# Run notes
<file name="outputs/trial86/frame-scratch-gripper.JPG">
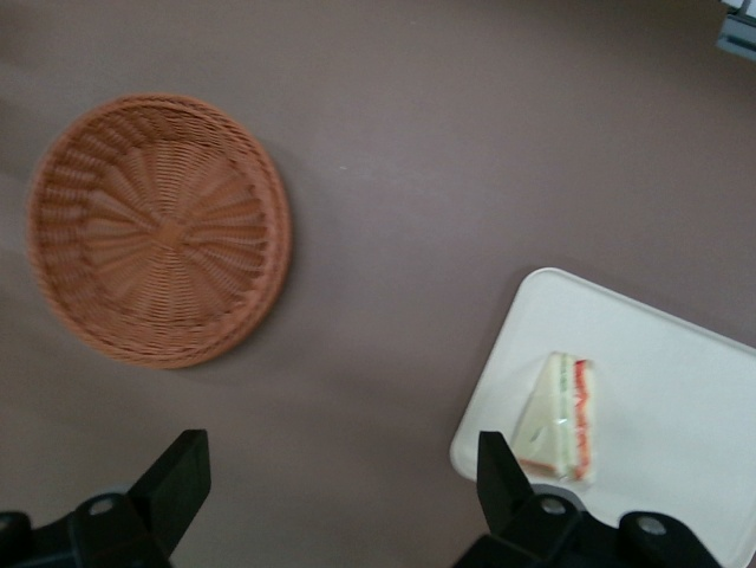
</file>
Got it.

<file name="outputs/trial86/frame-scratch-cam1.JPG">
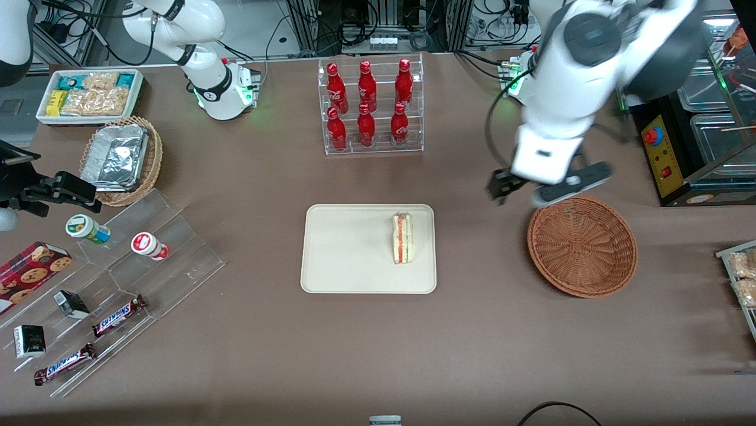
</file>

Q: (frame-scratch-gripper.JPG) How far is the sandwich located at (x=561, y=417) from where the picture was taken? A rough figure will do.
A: Roughly 20 inches.
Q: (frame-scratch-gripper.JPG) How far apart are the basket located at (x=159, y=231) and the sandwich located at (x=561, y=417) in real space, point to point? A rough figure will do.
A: About 20 inches apart.
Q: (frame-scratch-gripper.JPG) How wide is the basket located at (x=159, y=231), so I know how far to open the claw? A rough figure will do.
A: I'd put it at 11 inches.
